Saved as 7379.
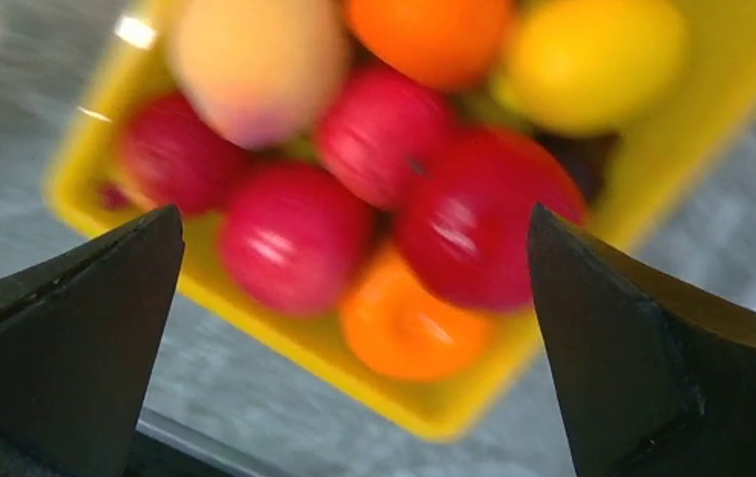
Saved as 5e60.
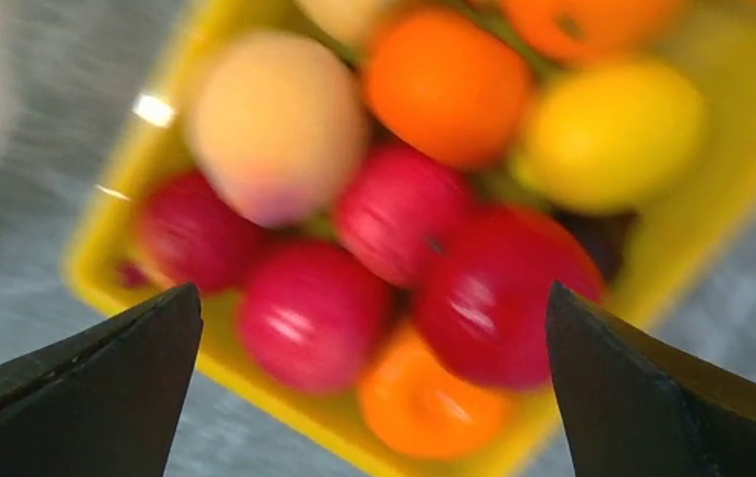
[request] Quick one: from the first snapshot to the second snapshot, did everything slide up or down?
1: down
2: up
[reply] 1: down
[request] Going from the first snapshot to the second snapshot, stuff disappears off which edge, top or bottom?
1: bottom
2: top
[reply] 1: bottom
